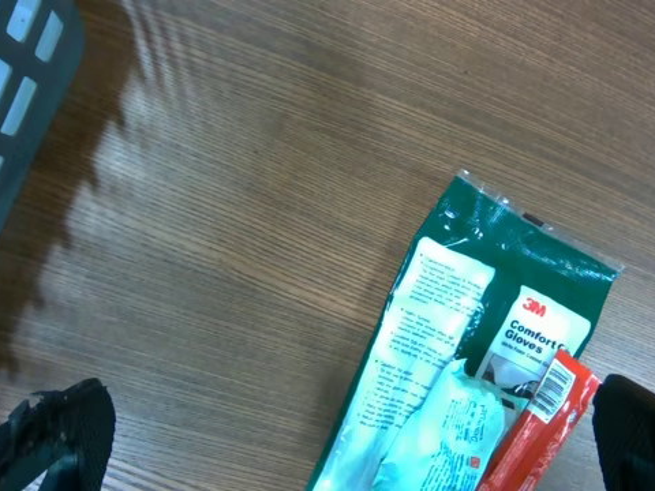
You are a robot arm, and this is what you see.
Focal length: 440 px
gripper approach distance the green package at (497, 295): 16.0 centimeters
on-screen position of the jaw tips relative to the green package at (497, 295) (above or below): Below
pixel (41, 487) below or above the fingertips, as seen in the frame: Below
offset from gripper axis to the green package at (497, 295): Right: 8.2 centimeters, then down: 7.4 centimeters
